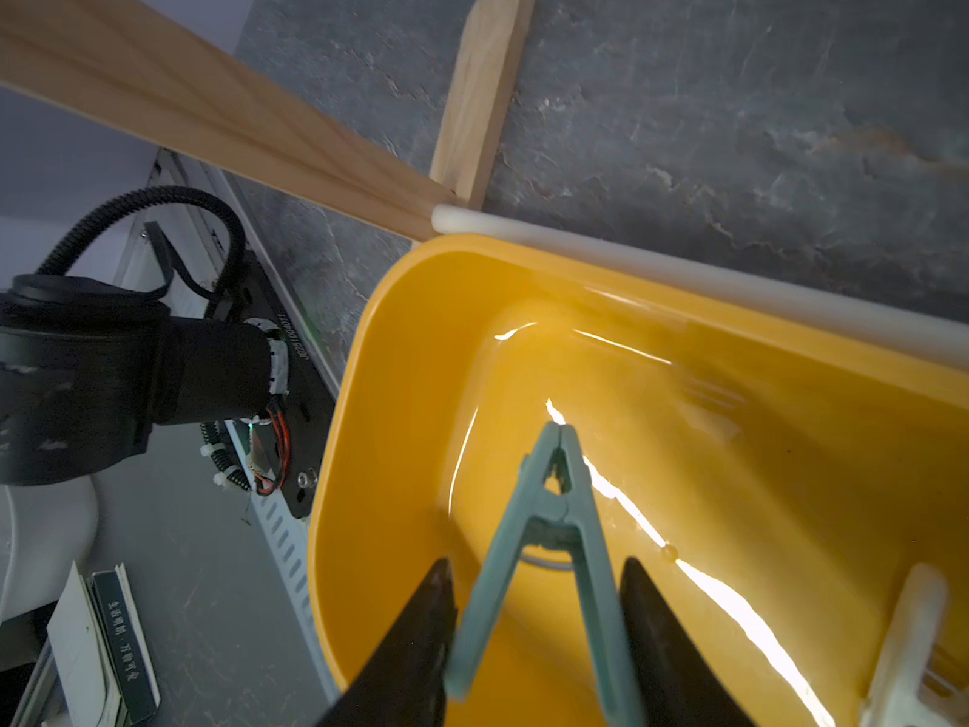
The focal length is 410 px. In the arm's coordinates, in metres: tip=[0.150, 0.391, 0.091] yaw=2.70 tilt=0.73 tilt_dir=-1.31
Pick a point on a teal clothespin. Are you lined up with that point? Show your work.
Teal clothespin: pixel (551, 520)
Where the gripper would land if lowered straight down: (534, 585)
Gap right in the image ≈ 0.008 m
Gap up in the image ≈ 0.016 m
Image right, in the arm's axes = (cos(yaw), sin(yaw)) = (cos(2.70), sin(2.70)) = (-0.904, 0.427)
Image up, in the arm's axes = (-sin(yaw), cos(yaw)) = (-0.427, -0.904)
Move = gap right × image right + gap up × image up = 0.008 × (-0.904, 0.427) + 0.016 × (-0.427, -0.904) = (-0.014, -0.011) m
Goal = tip + move = (0.150, 0.391) + (-0.014, -0.011) = (0.136, 0.380) m
Length of the move = √((-0.014)² + (-0.011)²) = 0.018 m
Lined up (within 0.02 m)? 0.018 < 0.02, so yes
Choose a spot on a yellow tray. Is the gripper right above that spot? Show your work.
Yellow tray: pixel (802, 460)
Where the gripper would land if lowered straight down: (534, 585)
Gap right in the image ≈ 0.058 m
Gap up in the image ≈ 0.021 m
Image right, in the arm's axes = (cos(yaw), sin(yaw)) = (cos(2.70), sin(2.70)) = (-0.904, 0.427)
Image up, in the arm's axes = (-sin(yaw), cos(yaw)) = (-0.427, -0.904)
Move = gap right × image right + gap up × image up = 0.058 × (-0.904, 0.427) + 0.021 × (-0.427, -0.904) = (-0.061, 0.006) m
Goal = tip + move = (0.150, 0.391) + (-0.061, 0.006) = (0.089, 0.397) m
Length of the move = √((-0.061)² + 0.006²) = 0.061 m
Lined up (within 0.02 m)? 0.061 ≥ 0.02, so no
